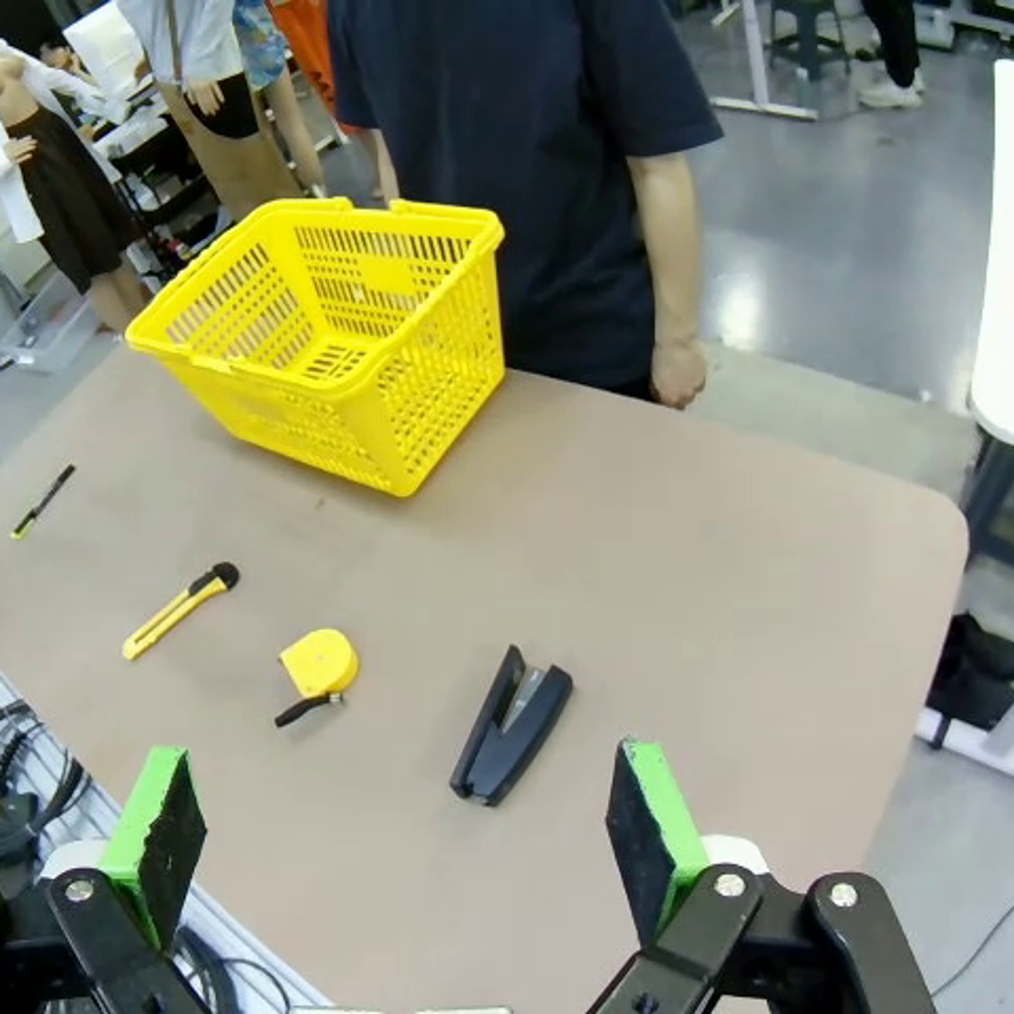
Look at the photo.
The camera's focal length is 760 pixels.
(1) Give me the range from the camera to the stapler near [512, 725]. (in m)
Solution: 0.54 m.
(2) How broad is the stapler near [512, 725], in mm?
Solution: 50 mm.
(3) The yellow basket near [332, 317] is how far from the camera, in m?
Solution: 0.93 m.
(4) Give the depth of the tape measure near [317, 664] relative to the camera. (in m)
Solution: 0.64 m.
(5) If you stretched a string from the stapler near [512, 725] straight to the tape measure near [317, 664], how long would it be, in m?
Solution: 0.18 m.
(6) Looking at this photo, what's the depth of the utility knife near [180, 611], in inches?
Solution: 30 in.
